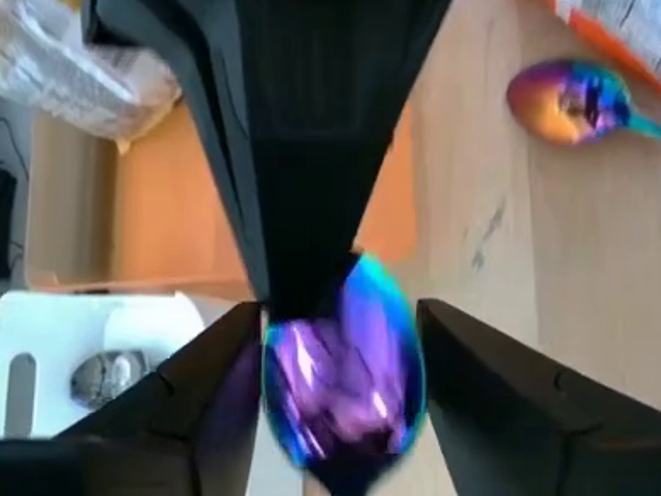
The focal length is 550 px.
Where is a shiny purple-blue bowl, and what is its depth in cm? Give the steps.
Pixel: (342, 372)
Edge pixels: (303, 318), (405, 452)
Size in the image = √((405 - 303)² + (452 - 318)²) = 168 px
True size ≈ 2.9 cm
Distance from the camera = focal length × true size / size in the image = 550 × 2.9 / 168 = 9.5 cm
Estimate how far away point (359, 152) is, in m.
0.102
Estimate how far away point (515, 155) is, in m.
0.241
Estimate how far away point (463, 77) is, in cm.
26.1
